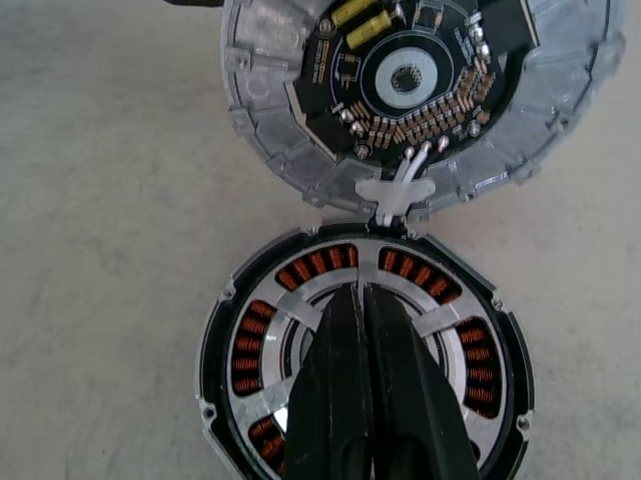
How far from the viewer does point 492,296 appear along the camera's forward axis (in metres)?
0.111

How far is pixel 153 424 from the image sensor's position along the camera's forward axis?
0.122 meters

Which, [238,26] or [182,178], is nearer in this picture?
[238,26]

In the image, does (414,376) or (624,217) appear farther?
(624,217)

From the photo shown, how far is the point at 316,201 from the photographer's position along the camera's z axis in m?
0.118

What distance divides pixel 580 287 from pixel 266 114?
0.433ft

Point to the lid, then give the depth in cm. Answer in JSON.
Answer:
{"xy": [420, 91], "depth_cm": 9.8}

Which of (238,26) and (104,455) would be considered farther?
(104,455)

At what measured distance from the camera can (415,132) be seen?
10.6 cm

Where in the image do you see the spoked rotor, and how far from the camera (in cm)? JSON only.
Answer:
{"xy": [261, 318], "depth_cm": 10.5}

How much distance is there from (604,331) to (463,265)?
7.3 centimetres

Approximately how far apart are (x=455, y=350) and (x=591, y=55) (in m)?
0.075

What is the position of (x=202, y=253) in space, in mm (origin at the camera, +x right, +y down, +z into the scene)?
(-44, 5, 153)

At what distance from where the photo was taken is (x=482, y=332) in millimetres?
104

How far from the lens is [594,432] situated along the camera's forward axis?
4.87 inches

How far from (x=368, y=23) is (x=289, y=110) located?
0.028m

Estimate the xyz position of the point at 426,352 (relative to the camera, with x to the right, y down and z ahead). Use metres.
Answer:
(0.020, 0.021, 0.073)

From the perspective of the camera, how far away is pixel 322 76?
97mm

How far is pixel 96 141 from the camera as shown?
0.604 feet

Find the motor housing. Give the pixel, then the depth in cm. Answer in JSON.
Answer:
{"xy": [278, 346], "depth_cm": 10.3}
